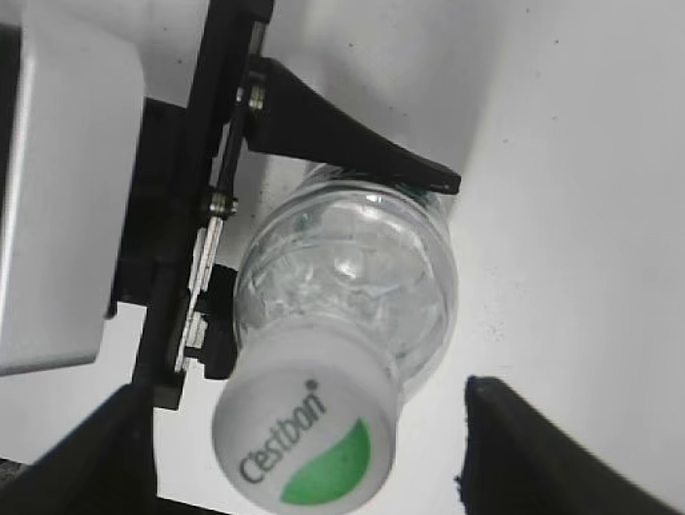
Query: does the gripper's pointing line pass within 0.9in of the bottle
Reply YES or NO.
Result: YES
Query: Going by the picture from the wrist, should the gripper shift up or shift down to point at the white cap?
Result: Shift up.
